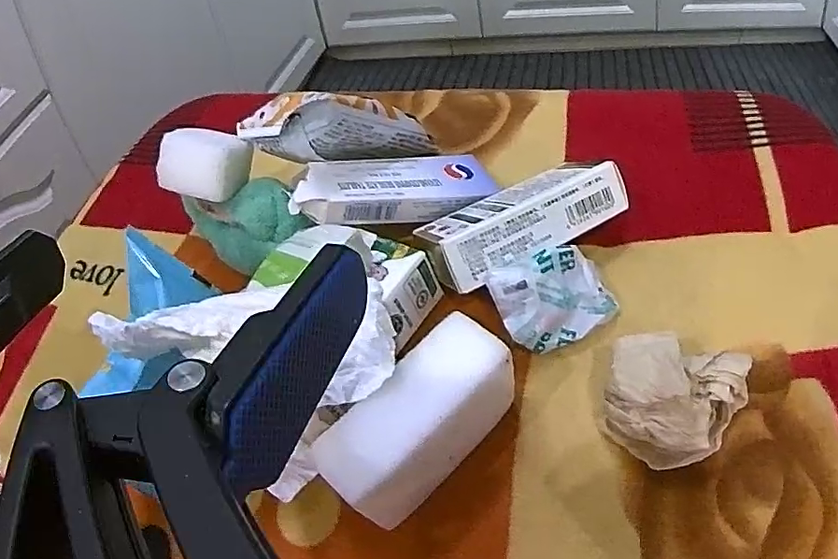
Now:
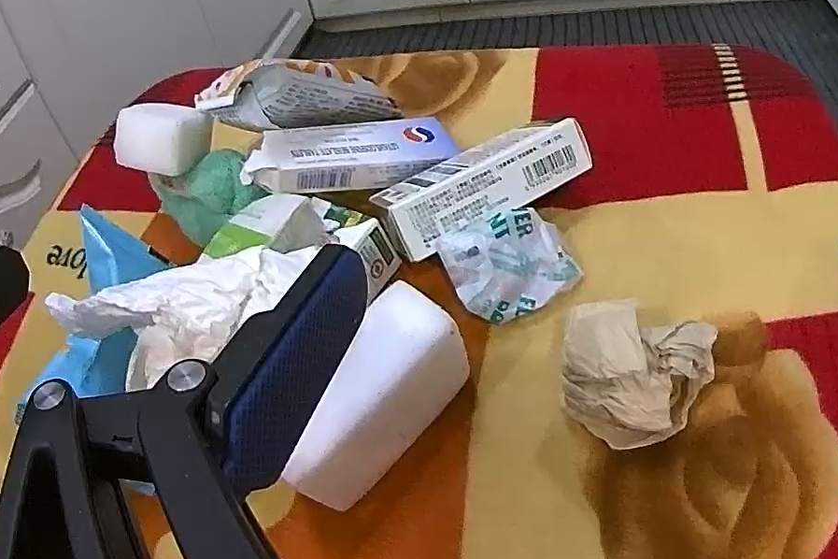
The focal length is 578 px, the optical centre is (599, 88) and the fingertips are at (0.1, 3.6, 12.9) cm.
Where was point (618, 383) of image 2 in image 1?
[660, 407]
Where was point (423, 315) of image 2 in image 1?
[480, 344]
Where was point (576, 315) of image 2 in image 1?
[621, 345]
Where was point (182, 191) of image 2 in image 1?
[224, 216]
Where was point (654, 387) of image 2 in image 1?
[695, 411]
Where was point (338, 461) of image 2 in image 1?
[391, 482]
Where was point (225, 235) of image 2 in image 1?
[274, 262]
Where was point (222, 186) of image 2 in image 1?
[266, 214]
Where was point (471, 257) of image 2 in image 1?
[519, 290]
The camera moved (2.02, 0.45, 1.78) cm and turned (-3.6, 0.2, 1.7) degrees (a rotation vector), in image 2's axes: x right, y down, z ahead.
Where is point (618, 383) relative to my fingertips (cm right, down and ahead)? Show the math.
Same point in image 1: (660, 407)
Lens distortion: too large to triangulate
Depth ≈ 18.6 cm
Right of the camera ≈ 0.7 cm
Down from the camera ≈ 10.5 cm
Offset = (right, down, depth) - fingertips = (0.7, 10.5, 18.6) - (0.1, 3.6, 12.9) = (0.6, 6.9, 5.7) cm
Is that point where the fingertips would close? no
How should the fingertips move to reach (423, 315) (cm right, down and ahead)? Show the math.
Same point in image 1: (480, 344)
Lens distortion: too large to triangulate
Depth ≈ 19.0 cm
Right of the camera ≈ -6.3 cm
Down from the camera ≈ 8.2 cm
Offset = (right, down, depth) - fingertips = (-6.3, 8.2, 19.0) - (0.1, 3.6, 12.9) = (-6.4, 4.6, 6.1) cm
Is that point where the fingertips would close? no
